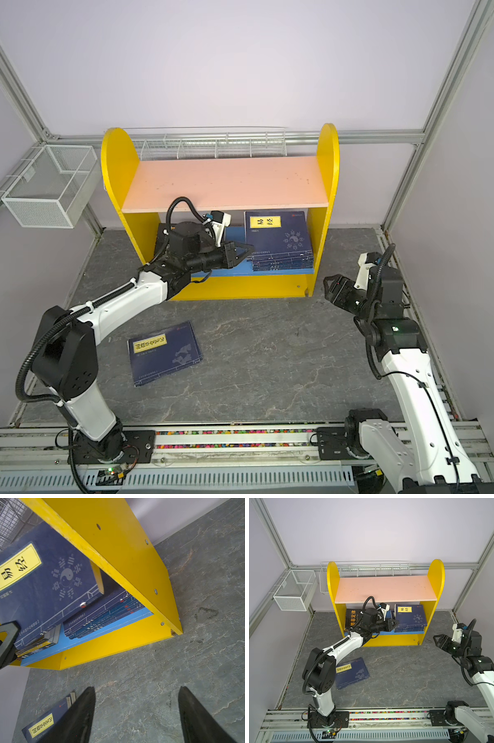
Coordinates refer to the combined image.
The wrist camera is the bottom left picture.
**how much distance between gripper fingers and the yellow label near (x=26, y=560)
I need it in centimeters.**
22.9 cm

